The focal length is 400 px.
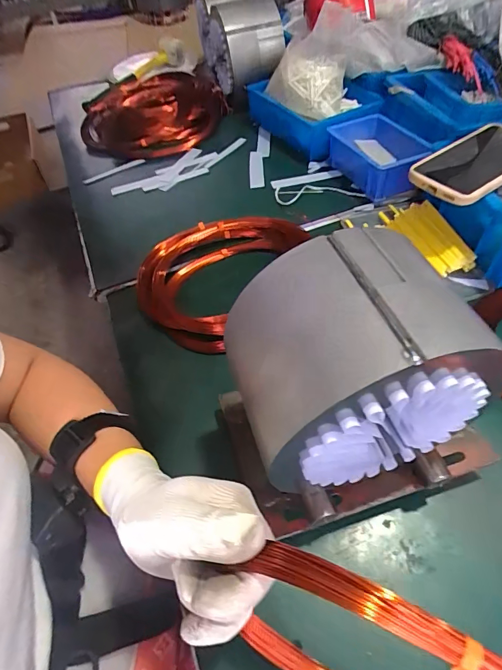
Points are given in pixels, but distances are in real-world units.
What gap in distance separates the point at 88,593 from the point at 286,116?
2.234 ft

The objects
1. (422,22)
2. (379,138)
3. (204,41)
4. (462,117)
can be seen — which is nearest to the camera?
(462,117)

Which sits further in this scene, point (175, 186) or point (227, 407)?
point (175, 186)

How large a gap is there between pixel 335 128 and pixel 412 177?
222mm

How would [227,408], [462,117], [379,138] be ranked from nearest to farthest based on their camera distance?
[227,408]
[462,117]
[379,138]

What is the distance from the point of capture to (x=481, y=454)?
32.2cm

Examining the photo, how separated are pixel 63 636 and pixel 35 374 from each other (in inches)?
8.22

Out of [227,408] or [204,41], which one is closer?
[227,408]

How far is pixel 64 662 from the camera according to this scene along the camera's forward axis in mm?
297

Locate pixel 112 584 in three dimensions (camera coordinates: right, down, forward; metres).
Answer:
(-0.127, 0.227, 0.361)

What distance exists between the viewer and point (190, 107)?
2.429 feet

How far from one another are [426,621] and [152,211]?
0.593 m

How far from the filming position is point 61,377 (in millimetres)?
367

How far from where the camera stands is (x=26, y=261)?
1875 mm

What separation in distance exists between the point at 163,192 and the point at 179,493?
0.517 metres

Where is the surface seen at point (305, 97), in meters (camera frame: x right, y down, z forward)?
(0.090, -0.390, 0.651)

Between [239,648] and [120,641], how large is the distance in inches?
4.75

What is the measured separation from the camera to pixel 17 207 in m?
1.873

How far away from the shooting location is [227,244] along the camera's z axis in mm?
523

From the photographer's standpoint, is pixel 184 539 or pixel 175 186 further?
pixel 175 186

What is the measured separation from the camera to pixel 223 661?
270 millimetres

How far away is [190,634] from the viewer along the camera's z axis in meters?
0.220

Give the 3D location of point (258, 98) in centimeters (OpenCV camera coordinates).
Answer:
(1.3, -41.2, 69.2)
